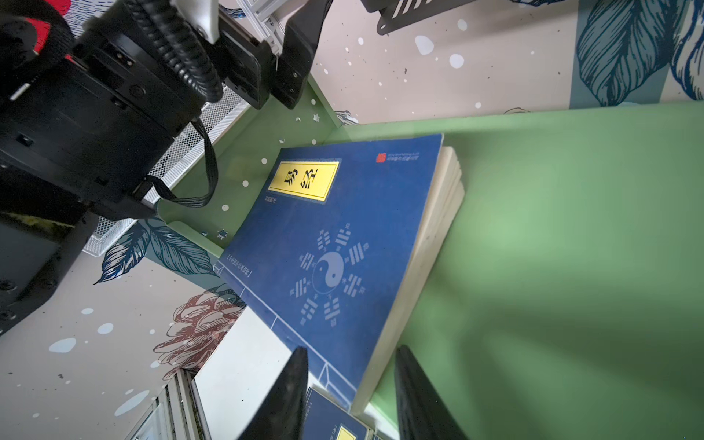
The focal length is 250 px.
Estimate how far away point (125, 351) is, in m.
0.552
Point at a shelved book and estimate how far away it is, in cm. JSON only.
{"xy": [328, 257], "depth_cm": 15.4}
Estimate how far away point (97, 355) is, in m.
0.523
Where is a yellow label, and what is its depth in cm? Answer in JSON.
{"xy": [304, 179], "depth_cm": 21.2}
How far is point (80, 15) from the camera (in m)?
0.412
